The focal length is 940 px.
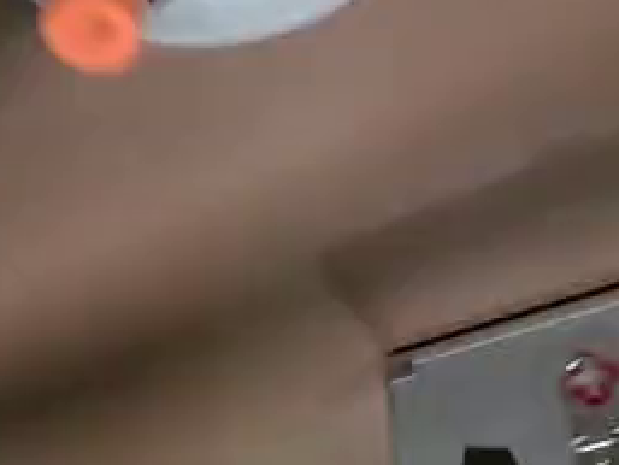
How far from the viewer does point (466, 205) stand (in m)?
0.495

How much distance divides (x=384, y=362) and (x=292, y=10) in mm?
311

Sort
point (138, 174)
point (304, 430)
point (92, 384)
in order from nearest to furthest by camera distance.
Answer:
point (138, 174), point (92, 384), point (304, 430)

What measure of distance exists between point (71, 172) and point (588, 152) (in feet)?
0.841

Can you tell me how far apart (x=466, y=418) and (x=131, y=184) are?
237mm

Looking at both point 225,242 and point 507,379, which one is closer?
point 225,242

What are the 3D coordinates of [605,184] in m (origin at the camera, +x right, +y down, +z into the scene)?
(0.149, -0.025, 0.484)

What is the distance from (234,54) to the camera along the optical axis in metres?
0.405

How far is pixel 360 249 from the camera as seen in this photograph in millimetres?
521

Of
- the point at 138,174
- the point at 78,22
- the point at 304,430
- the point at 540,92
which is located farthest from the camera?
the point at 304,430

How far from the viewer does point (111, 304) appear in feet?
1.834

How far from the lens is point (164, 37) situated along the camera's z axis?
0.372 metres

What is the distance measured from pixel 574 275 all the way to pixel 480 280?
0.053 meters

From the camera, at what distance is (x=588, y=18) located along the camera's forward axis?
397 millimetres

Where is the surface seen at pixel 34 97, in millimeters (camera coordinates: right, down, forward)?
(-127, -63, 422)

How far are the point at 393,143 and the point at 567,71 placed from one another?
86 mm

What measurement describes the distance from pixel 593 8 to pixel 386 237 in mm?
173

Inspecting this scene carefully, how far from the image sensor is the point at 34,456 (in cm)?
72.4

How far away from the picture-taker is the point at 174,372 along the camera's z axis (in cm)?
62.3

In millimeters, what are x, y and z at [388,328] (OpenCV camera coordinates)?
(48, 58, 588)

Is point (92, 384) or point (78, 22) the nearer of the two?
point (78, 22)

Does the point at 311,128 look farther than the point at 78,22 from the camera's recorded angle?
Yes

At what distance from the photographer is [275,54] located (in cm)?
40.6
